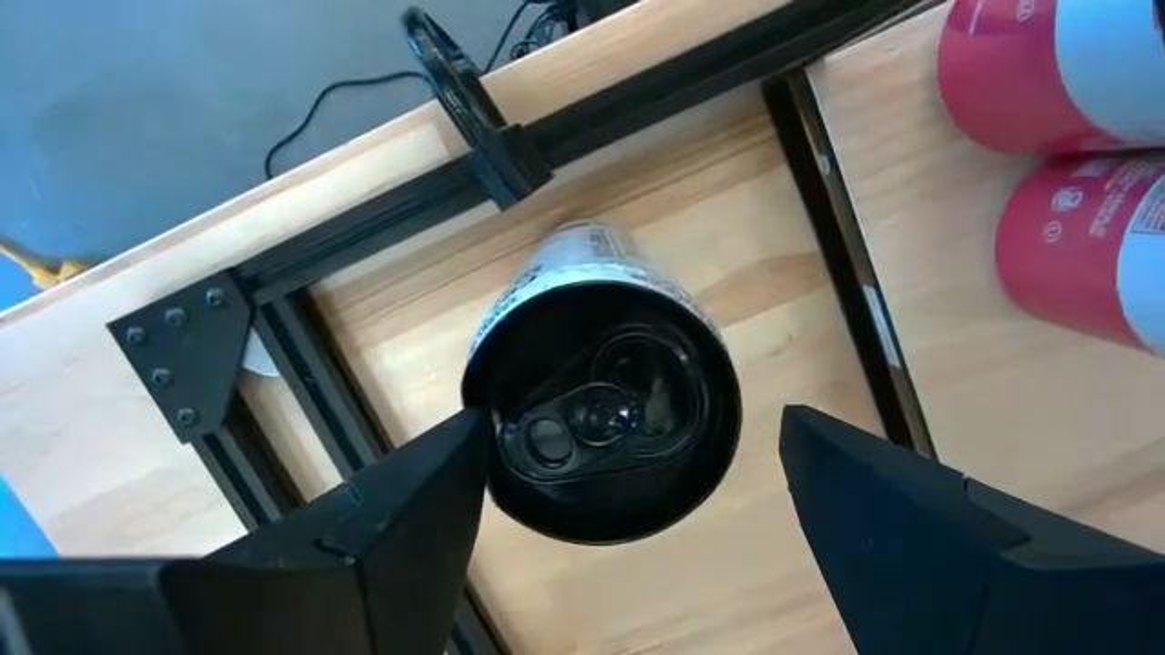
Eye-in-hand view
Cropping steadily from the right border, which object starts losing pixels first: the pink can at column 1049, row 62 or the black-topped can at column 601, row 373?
the pink can

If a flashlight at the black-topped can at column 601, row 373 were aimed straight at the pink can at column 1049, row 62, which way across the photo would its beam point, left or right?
right

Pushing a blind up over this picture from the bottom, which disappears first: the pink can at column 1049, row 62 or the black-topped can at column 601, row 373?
the black-topped can

